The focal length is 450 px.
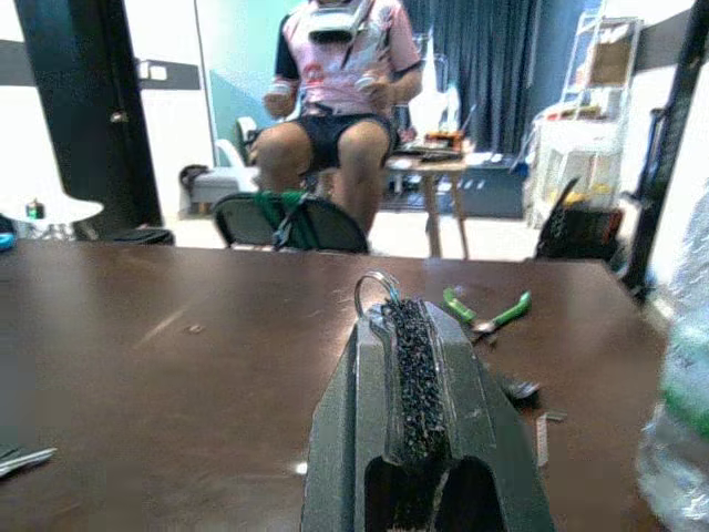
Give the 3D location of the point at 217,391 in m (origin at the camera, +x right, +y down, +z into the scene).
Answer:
(-0.110, 0.106, 0.362)

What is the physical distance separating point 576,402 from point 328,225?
752 millimetres

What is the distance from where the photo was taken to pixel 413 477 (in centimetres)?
6.7

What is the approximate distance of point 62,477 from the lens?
0.922 feet

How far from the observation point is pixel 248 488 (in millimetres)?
269

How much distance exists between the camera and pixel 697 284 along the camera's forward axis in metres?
0.217

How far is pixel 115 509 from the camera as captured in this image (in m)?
0.258

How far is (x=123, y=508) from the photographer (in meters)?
0.258

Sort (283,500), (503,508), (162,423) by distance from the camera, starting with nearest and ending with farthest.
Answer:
(503,508)
(283,500)
(162,423)

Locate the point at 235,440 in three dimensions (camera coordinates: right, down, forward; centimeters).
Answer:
(-8.2, 12.3, 30.8)

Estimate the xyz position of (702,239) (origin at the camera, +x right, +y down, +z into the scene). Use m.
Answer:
(0.167, -0.010, 0.215)

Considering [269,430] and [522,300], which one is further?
[522,300]

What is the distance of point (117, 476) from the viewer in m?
0.281

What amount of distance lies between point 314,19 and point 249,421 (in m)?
1.223

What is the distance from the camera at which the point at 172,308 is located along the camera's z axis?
0.512 m

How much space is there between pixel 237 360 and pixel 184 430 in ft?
0.303

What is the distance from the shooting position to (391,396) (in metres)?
0.076

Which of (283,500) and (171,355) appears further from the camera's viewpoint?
(171,355)

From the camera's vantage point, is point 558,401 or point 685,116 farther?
point 685,116

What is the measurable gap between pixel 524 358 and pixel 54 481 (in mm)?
355

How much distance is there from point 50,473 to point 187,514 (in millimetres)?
104

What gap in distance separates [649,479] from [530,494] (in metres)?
0.247

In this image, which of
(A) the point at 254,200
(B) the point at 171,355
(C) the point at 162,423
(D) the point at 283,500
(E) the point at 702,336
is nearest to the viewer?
(E) the point at 702,336
